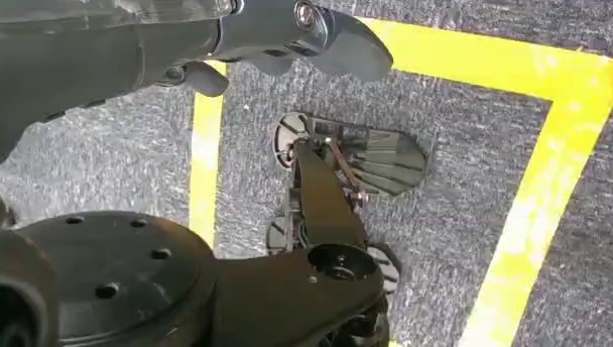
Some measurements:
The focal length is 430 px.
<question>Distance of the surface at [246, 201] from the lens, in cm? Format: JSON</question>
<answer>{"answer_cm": 74.0}</answer>
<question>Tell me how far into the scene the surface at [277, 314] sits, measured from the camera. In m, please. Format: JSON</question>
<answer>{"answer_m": 0.238}</answer>
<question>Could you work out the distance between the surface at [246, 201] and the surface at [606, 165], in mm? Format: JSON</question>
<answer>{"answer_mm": 508}</answer>
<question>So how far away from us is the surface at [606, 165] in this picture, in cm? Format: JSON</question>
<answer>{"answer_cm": 52.4}</answer>
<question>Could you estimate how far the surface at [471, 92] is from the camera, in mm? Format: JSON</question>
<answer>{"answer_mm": 557}</answer>
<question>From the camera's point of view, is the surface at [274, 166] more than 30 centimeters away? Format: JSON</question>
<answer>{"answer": true}</answer>
